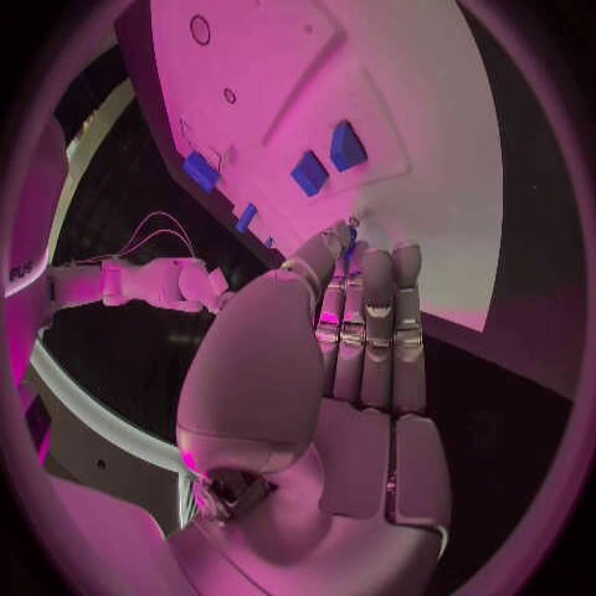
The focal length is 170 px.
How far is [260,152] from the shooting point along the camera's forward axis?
13.6 cm

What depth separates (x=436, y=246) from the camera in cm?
9.9

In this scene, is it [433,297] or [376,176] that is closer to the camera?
[376,176]

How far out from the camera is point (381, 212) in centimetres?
11.2

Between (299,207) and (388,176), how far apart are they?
110 millimetres

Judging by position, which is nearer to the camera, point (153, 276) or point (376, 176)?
point (376, 176)

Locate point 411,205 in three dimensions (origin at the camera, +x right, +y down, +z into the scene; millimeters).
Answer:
(74, -48, 90)

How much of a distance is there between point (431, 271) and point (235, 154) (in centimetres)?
22.8

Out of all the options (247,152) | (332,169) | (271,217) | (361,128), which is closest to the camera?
(361,128)

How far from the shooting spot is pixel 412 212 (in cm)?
9.3

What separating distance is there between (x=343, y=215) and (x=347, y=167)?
0.067m

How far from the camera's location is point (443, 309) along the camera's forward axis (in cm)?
14.9

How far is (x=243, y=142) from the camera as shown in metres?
0.134

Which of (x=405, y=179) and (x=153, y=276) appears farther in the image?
(x=153, y=276)

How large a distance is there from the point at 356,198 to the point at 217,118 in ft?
0.491

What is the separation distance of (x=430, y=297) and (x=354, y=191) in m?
0.128

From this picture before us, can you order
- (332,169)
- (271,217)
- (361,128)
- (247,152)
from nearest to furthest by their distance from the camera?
(361,128) → (332,169) → (247,152) → (271,217)

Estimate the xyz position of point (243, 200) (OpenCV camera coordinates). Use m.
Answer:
(-0.091, -0.127, 0.251)

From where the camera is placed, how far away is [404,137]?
0.061 metres

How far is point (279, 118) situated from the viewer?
0.092 m

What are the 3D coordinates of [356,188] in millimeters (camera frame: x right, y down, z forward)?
(41, -63, 107)

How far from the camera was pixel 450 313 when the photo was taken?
0.476ft

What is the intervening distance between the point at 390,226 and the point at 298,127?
9.0 cm
